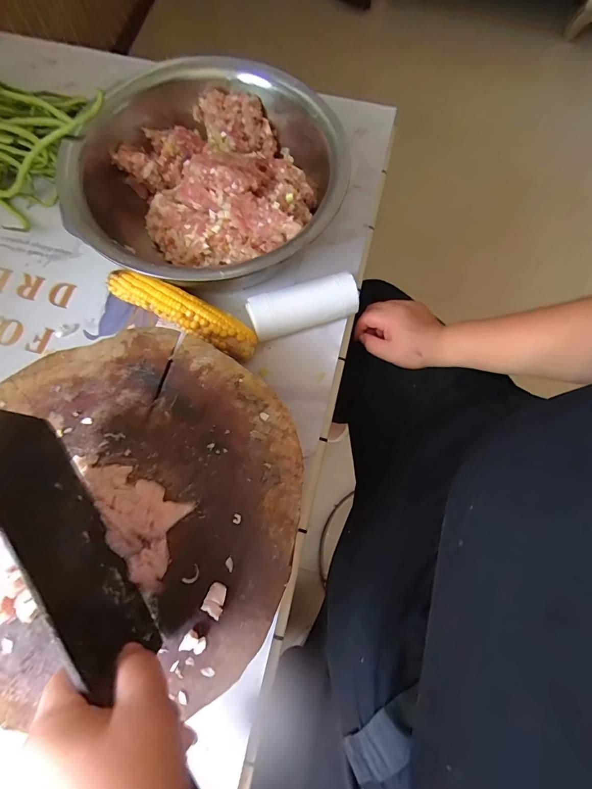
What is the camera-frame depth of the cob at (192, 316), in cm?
44.1
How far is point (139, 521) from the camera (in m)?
0.289
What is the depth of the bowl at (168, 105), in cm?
45.9
